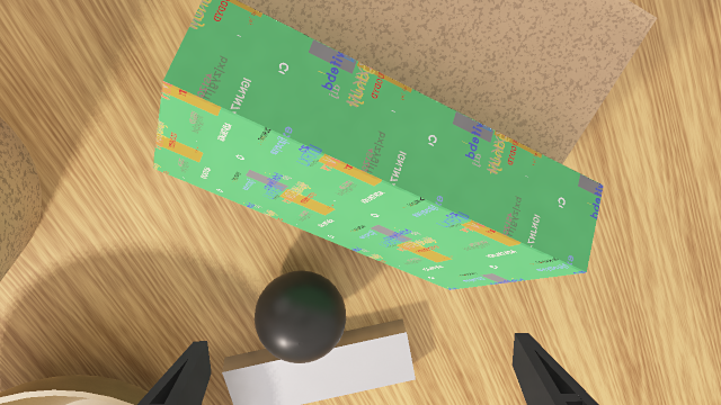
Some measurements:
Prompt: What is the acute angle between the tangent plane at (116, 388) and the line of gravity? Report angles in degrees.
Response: 25

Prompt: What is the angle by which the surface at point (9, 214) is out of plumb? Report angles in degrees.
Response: 4

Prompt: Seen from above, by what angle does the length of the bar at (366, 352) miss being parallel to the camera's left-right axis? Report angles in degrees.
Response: 11

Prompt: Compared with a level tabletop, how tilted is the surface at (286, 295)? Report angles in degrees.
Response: 63

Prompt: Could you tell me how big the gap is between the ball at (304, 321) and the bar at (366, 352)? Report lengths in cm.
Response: 0.9

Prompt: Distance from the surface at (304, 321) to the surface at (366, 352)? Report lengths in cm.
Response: 5.8

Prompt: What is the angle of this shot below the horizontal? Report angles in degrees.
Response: 67

